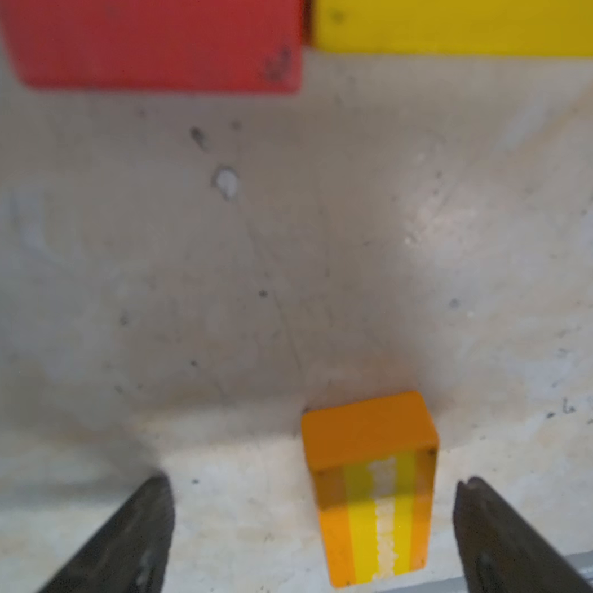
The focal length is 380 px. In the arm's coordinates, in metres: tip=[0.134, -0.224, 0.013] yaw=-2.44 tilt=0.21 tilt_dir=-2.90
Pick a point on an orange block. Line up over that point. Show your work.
Orange block: at (371, 441)
Going straight down, the gripper lands at: (300, 476)
Error right in the image ≈ 0.014 m
Error up in the image ≈ 0.024 m
Image right, in the arm's axes = (cos(yaw), sin(yaw)) = (cos(-2.44), sin(-2.44)) = (-0.764, -0.645)
Image up, in the arm's axes = (-sin(yaw), cos(yaw)) = (0.645, -0.764)
Move = error right × image right + error up × image up = 0.014 × (-0.764, -0.645) + 0.024 × (0.645, -0.764) = (0.005, -0.027) m
Target = tip + move = (0.134, -0.224) + (0.005, -0.027) = (0.139, -0.251) m
Length of the move = √(0.005² + (-0.027)²) = 0.027 m
Lined up before moving (within 0.02 m)? 0.027 ≥ 0.02, so no
